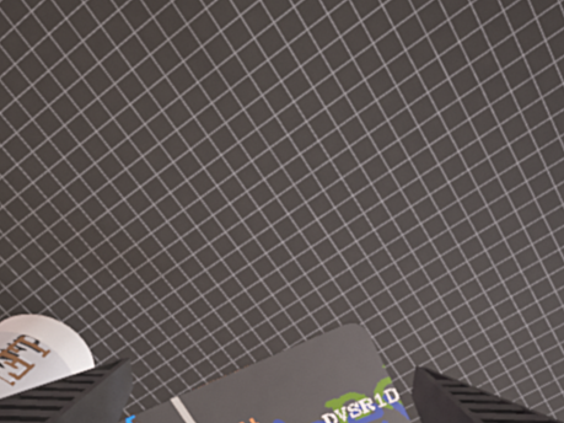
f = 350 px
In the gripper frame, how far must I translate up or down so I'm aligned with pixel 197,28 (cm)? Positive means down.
-10.7
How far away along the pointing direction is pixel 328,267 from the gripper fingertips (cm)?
4.9
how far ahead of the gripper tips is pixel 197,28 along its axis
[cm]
4.9
